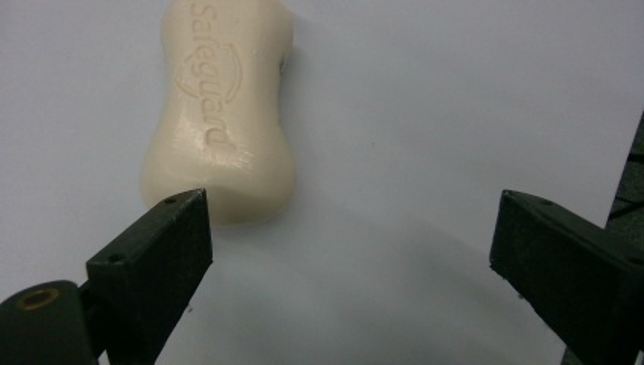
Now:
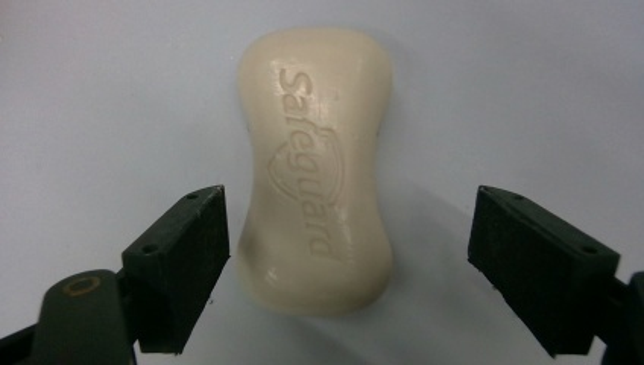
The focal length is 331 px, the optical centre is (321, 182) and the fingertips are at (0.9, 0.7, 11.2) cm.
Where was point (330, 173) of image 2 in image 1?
[229, 77]
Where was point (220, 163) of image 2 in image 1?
[145, 112]
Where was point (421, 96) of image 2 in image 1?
[327, 58]
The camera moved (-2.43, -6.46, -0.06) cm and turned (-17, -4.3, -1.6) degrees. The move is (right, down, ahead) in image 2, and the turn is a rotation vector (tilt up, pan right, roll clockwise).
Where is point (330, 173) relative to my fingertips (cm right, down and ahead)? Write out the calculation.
In image 1: (229, 77)
Lens distortion: small
Corrected for the turn = (229, 77) rotated by (17, 4.3, 1.6) degrees = (248, -46)
Shift in y = -46 - 173 = -219 px
Pixels from centre = -46 - 182 = -228 px
Depth = (focal length × move down - pixels from centre × move ahead) / shift = (331 × (-6.46) - (-228) × (-0.06)) / (-219) = (-2138.26 - 13.68) / (-219) = -2151.94 / (-219) = 9.8 cm
Right of the camera = (x - centre x) × depth / focal length = (330 - 321) × 9.8 / 331 = 0.3 cm
Down from the camera = (y - centre y) × depth / focal length = (173 - 182) × 9.8 / 331 = -0.3 cm
From the fingertips = (right, down, depth) - fingertips = (0.3, -0.3, 9.8) - (0.9, 0.7, 11.2) = (-0.6, -1.0, -1.4) cm
Between the fingers? maybe
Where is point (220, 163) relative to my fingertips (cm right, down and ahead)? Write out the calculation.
In image 1: (145, 112)
Lens distortion: small
Corrected for the turn = (145, 112) rotated by (17, 4.3, 1.6) degrees = (161, -1)
Shift in y = -1 - 163 = -164 px
Pixels from centre = -1 - 182 = -183 px
Depth = (focal length × move down - pixels from centre × move ahead) / shift = (331 × (-6.46) - (-183) × (-0.06)) / (-164) = (-2138.26 - 10.98) / (-164) = -2149.24 / (-164) = 13.1 cm
Right of the camera = (x - centre x) × depth / focal length = (220 - 321) × 13.1 / 331 = -4.0 cm
Down from the camera = (y - centre y) × depth / focal length = (163 - 182) × 13.1 / 331 = -0.8 cm
From the fingertips = (right, down, depth) - fingertips = (-4.0, -0.8, 13.1) - (0.9, 0.7, 11.2) = (-4.9, -1.5, 1.9) cm
Between the fingers? no
